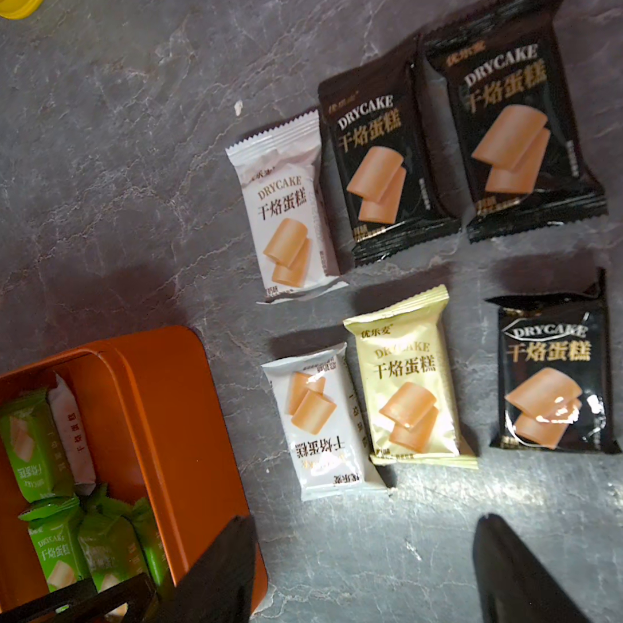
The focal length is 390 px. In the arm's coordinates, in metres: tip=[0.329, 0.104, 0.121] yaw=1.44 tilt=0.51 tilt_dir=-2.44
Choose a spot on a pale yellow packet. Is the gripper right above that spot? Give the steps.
Pale yellow packet: pixel (399, 334)
Where the gripper would land: (441, 410)
Error right in the image ≈ -0.021 m
Error up in the image ≈ 0.034 m
Image right, in the arm's axes = (cos(yaw), sin(yaw)) = (cos(1.44), sin(1.44)) = (0.130, 0.991)
Image up, in the arm's axes = (-sin(yaw), cos(yaw)) = (-0.991, 0.130)
Move = error right × image right + error up × image up = -0.021 × (0.130, 0.991) + 0.034 × (-0.991, 0.130) = (-0.036, -0.016) m
Target = tip + move = (0.329, 0.104) + (-0.036, -0.016) = (0.293, 0.088) m
Length of the move = √((-0.036)² + (-0.016)²) = 0.039 m
Lined up (within 0.02 m)? 0.039 ≥ 0.02, so no
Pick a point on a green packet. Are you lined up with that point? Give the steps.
Green packet: pixel (24, 420)
Where the gripper would land: (441, 410)
Error right in the image ≈ -0.289 m
Error up in the image ≈ -0.039 m
Image right, in the arm's axes = (cos(yaw), sin(yaw)) = (cos(1.44), sin(1.44)) = (0.130, 0.991)
Image up, in the arm's axes = (-sin(yaw), cos(yaw)) = (-0.991, 0.130)
Move = error right × image right + error up × image up = -0.289 × (0.130, 0.991) + (-0.039) × (-0.991, 0.130) = (0.001, -0.291) m
Target = tip + move = (0.329, 0.104) + (0.001, -0.291) = (0.330, -0.187) m
Length of the move = √(0.001² + (-0.291)²) = 0.291 m
Lined up (within 0.02 m)? 0.291 ≥ 0.02, so no
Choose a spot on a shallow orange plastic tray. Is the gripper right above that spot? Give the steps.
Shallow orange plastic tray: pixel (139, 379)
Where the gripper would land: (441, 410)
Error right in the image ≈ -0.160 m
Error up in the image ≈ 0.005 m
Image right, in the arm's axes = (cos(yaw), sin(yaw)) = (cos(1.44), sin(1.44)) = (0.130, 0.991)
Image up, in the arm's axes = (-sin(yaw), cos(yaw)) = (-0.991, 0.130)
Move = error right × image right + error up × image up = -0.160 × (0.130, 0.991) + 0.005 × (-0.991, 0.130) = (-0.026, -0.158) m
Target = tip + move = (0.329, 0.104) + (-0.026, -0.158) = (0.303, -0.054) m
Length of the move = √((-0.026)² + (-0.158)²) = 0.160 m
Lined up (within 0.02 m)? 0.160 ≥ 0.02, so no
